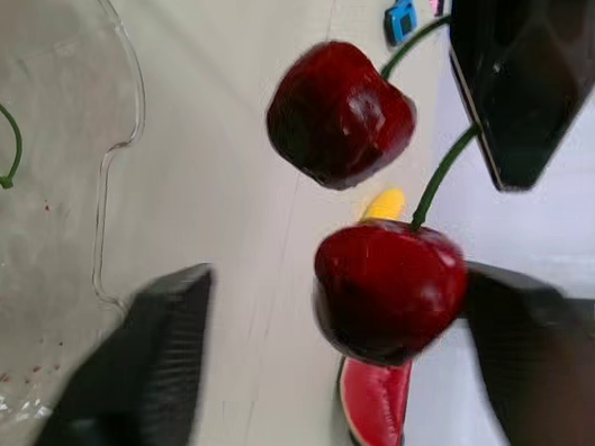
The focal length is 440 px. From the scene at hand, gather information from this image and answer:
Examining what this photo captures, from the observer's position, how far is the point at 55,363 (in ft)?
0.615

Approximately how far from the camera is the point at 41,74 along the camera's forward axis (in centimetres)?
19.0

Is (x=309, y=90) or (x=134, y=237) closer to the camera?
(x=309, y=90)

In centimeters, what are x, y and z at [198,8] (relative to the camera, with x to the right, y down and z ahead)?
(-6.1, -13.3, 27.5)

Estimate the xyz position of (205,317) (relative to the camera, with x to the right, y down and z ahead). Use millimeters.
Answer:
(-21, 21, 97)

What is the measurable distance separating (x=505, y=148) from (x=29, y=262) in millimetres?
185

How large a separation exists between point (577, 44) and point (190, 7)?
0.252 metres

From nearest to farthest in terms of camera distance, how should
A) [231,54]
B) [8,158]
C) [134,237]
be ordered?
1. [8,158]
2. [134,237]
3. [231,54]

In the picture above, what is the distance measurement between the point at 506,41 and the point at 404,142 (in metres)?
0.031

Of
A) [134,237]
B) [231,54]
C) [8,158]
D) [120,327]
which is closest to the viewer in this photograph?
[120,327]

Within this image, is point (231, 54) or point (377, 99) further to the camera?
point (231, 54)

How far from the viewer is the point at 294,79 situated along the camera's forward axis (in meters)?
0.090

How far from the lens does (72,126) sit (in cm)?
19.8

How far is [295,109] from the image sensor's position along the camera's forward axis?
0.295ft

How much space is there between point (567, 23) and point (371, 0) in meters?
0.500

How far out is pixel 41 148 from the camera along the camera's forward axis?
0.186 meters

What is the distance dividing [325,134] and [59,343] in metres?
0.165

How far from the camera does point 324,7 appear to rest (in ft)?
1.358

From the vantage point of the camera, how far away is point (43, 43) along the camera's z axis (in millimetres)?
193

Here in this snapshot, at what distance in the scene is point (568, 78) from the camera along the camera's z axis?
6.7cm

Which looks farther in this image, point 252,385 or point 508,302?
point 252,385

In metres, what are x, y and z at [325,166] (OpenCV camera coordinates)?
(0.006, -0.012, 0.095)
